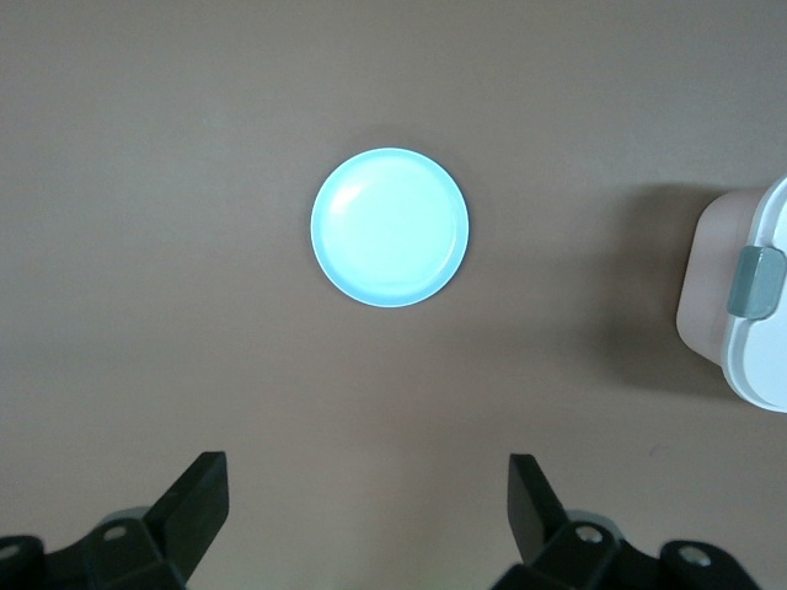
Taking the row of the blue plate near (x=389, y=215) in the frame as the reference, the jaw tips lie below it.
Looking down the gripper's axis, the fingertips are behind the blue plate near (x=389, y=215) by 0.414 metres.
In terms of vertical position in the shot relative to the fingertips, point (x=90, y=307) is further up.
